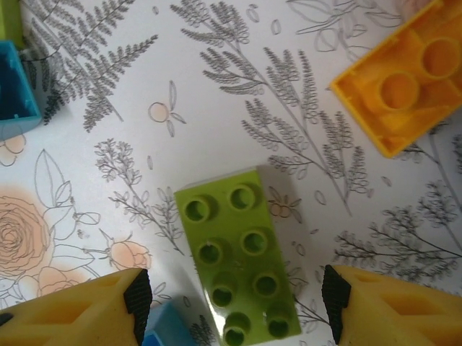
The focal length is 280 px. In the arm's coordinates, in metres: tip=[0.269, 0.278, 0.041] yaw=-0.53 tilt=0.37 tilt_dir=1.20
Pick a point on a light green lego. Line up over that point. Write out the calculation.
Light green lego: pixel (238, 263)
Spot straight below the gripper: (237, 271)
Error right in the picture ≈ 0.000 m
Error up in the picture ≈ 0.002 m
Picture right, in the arm's axes = (cos(yaw), sin(yaw)) = (cos(-0.53), sin(-0.53)) = (0.863, -0.506)
Picture up, in the arm's axes = (-sin(yaw), cos(yaw)) = (0.506, 0.863)
Move = error right · picture right + error up · picture up = 0.000 · (0.863, -0.506) + 0.002 · (0.506, 0.863) = (0.001, 0.002) m
Goal = tip + move = (0.269, 0.278) + (0.001, 0.002) = (0.270, 0.280) m
Length of the move = √(0.001² + 0.002²) = 0.002 m
Lined up already (within 0.02 m)? 0.002 < 0.02, so yes
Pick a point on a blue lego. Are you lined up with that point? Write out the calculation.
Blue lego: pixel (14, 90)
Spot straight below the gripper: (237, 271)
Error right in the picture ≈ -0.087 m
Error up in the picture ≈ 0.067 m
Picture right, in the arm's axes = (cos(yaw), sin(yaw)) = (cos(-0.53), sin(-0.53)) = (0.863, -0.506)
Picture up, in the arm's axes = (-sin(yaw), cos(yaw)) = (0.506, 0.863)
Move = error right · picture right + error up · picture up = -0.087 · (0.863, -0.506) + 0.067 · (0.506, 0.863) = (-0.041, 0.102) m
Goal = tip + move = (0.269, 0.278) + (-0.041, 0.102) = (0.228, 0.380) m
Length of the move = √((-0.041)² + 0.102²) = 0.110 m
Lined up (within 0.02 m)? 0.110 ≥ 0.02, so no
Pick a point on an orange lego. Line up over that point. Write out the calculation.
Orange lego: pixel (404, 86)
Spot straight below the gripper: (237, 271)
Error right in the picture ≈ 0.055 m
Error up in the picture ≈ 0.062 m
Picture right, in the arm's axes = (cos(yaw), sin(yaw)) = (cos(-0.53), sin(-0.53)) = (0.863, -0.506)
Picture up, in the arm's axes = (-sin(yaw), cos(yaw)) = (0.506, 0.863)
Move = error right · picture right + error up · picture up = 0.055 · (0.863, -0.506) + 0.062 · (0.506, 0.863) = (0.079, 0.026) m
Goal = tip + move = (0.269, 0.278) + (0.079, 0.026) = (0.348, 0.304) m
Length of the move = √(0.079² + 0.026²) = 0.083 m
Lined up already (within 0.02 m)? 0.083 ≥ 0.02, so no
